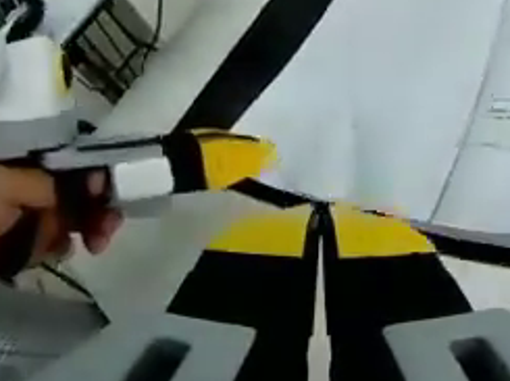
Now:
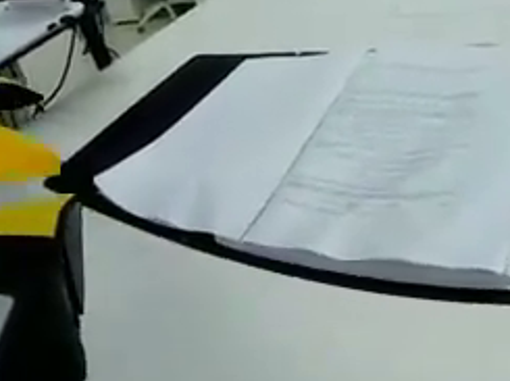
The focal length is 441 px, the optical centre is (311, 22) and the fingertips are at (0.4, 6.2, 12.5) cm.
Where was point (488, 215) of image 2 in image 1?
out of view
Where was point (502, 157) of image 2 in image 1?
out of view
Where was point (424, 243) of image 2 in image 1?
out of view
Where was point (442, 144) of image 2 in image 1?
out of view
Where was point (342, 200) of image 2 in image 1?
out of view
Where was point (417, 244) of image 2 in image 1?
out of view
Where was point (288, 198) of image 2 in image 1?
[490, 139]
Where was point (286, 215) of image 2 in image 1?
[493, 170]
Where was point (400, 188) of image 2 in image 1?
out of view
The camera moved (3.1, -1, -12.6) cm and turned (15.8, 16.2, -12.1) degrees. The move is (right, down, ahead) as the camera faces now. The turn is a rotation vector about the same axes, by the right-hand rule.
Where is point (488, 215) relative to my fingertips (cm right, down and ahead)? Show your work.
Match in image 1: out of view, so can't triangulate
Depth ≈ 24.4 cm
Right of the camera ≈ 11.2 cm
Down from the camera ≈ 12.2 cm
Offset = (right, down, depth) - fingertips = (11.2, 12.2, 24.4) - (0.4, 6.2, 12.5) = (10.8, 6.0, 11.9) cm
Between the fingers? no
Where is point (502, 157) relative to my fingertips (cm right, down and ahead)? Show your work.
Match in image 1: out of view, so can't triangulate
Depth ≈ 29.2 cm
Right of the camera ≈ 14.1 cm
Down from the camera ≈ 9.9 cm
Offset = (right, down, depth) - fingertips = (14.1, 9.9, 29.2) - (0.4, 6.2, 12.5) = (13.7, 3.7, 16.7) cm
Between the fingers? no
